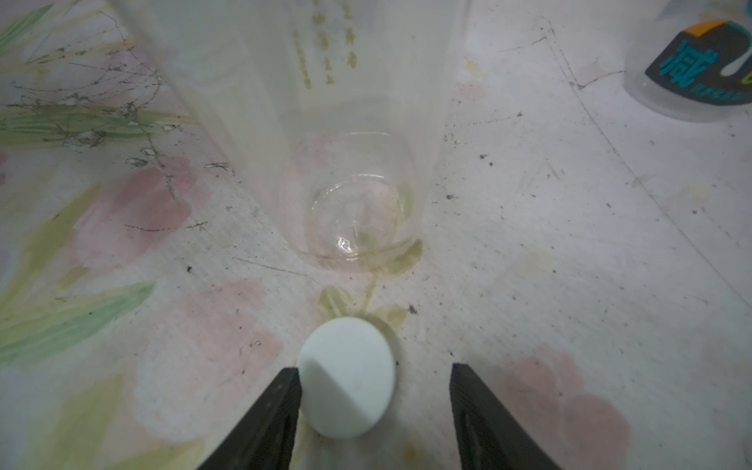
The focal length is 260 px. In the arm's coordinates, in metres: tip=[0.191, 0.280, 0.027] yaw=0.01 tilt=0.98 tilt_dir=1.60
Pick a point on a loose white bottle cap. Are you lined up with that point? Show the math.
Loose white bottle cap: at (345, 376)
Where the gripper would land if it went straight down: (374, 380)
Error right in the picture ≈ -0.011 m
Error up in the picture ≈ 0.001 m
Picture right, in the arm's axes = (cos(yaw), sin(yaw)) = (cos(0.01), sin(0.01)) = (1.000, 0.010)
Picture up, in the arm's axes = (-sin(yaw), cos(yaw)) = (-0.010, 1.000)
Move = error right × picture right + error up × picture up = -0.011 × (1.000, 0.010) + 0.001 × (-0.010, 1.000) = (-0.011, 0.001) m
New position = tip + move = (0.191, 0.280) + (-0.011, 0.001) = (0.180, 0.281) m
Length of the move = √((-0.011)² + 0.001²) = 0.011 m
Lined up (within 0.02 m)? 0.011 < 0.02, so yes
